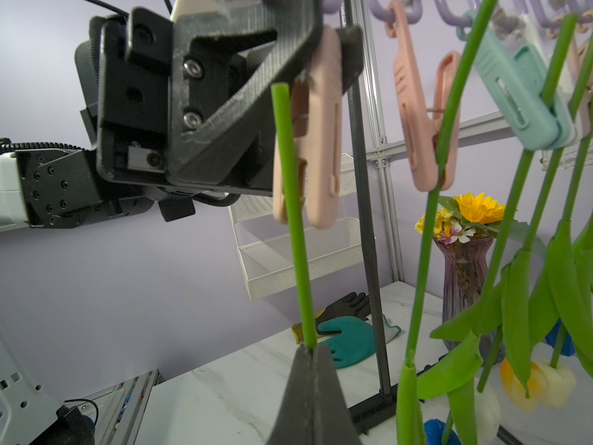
Input: Which is the more faraway one, point (25, 151) or the purple vase @ (463, 277)?
Output: purple vase @ (463, 277)
Input: How much more depth does point (275, 262) have than point (490, 233) in cm? Number only.
Output: 29
Input: Let me know the depth of point (161, 100). Report lengths in cm. Number only.
Output: 12
Input: Camera-to-point (204, 260) range in cm? Number only.
Output: 64
Input: Give an estimate of the distance between point (204, 260) and point (55, 242). Report lengths in cm. Number only.
Output: 30
